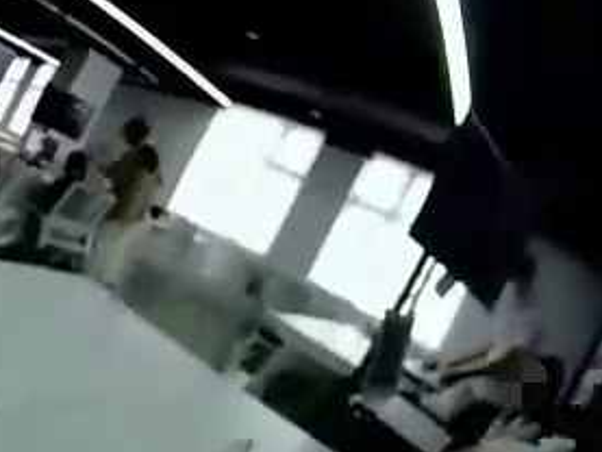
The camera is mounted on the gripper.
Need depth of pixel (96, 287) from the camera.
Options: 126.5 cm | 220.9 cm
126.5 cm
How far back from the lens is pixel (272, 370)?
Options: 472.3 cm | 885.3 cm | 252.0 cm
252.0 cm
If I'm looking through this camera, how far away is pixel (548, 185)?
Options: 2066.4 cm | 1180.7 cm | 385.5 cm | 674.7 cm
385.5 cm
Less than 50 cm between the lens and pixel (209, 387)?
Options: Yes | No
No
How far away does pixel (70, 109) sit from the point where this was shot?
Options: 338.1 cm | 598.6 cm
338.1 cm
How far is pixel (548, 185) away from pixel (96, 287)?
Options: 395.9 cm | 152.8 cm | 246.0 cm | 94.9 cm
395.9 cm
